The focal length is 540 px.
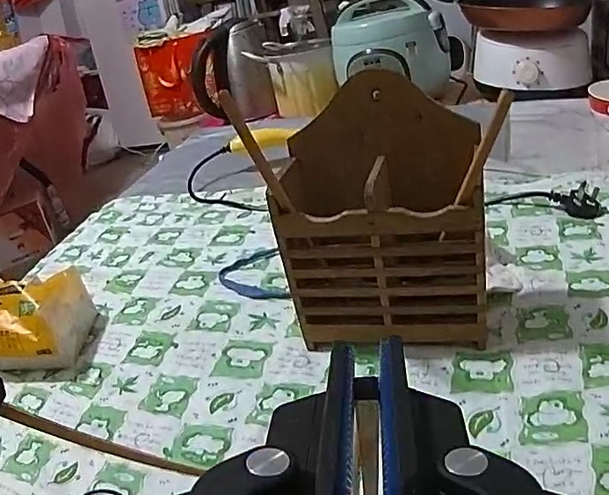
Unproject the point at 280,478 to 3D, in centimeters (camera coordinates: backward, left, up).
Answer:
(-8.0, 0.4, -3.6)

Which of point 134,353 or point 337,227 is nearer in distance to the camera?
point 337,227

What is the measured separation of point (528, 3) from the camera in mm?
922

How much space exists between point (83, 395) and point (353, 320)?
0.239 m

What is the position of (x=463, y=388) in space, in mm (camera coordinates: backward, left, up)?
(-350, -107, -97)

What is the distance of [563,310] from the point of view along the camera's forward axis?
0.385m

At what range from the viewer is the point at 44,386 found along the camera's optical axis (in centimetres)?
44.3

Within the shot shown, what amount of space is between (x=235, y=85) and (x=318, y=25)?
103.5cm

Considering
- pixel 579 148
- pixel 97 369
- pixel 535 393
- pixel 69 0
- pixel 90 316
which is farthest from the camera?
pixel 69 0

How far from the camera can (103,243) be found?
0.674 metres

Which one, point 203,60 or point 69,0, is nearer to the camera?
point 203,60

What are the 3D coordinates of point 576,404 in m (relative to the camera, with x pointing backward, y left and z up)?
(-0.307, -0.173, -0.104)

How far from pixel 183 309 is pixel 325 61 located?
676mm

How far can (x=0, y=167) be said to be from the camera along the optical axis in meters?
1.617

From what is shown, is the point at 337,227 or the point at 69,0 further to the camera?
the point at 69,0

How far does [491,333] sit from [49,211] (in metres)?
2.007

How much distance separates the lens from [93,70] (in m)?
2.741

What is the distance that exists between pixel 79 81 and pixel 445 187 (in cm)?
198.3

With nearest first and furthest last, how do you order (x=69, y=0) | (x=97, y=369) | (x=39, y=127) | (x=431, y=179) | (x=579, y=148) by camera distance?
(x=431, y=179) → (x=97, y=369) → (x=579, y=148) → (x=39, y=127) → (x=69, y=0)

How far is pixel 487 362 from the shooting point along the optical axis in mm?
366

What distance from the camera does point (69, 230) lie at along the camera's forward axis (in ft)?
6.928

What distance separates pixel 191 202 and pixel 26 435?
1.357ft

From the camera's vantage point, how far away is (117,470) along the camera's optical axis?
34.7 centimetres
